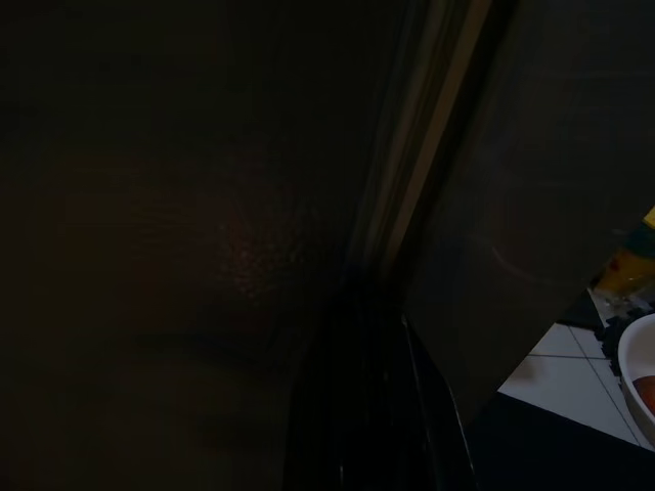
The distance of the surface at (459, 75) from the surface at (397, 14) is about 14 millimetres.
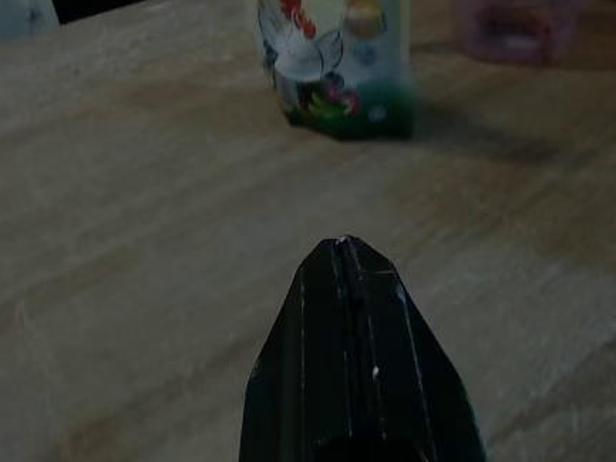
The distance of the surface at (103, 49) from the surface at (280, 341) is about 519 millimetres.
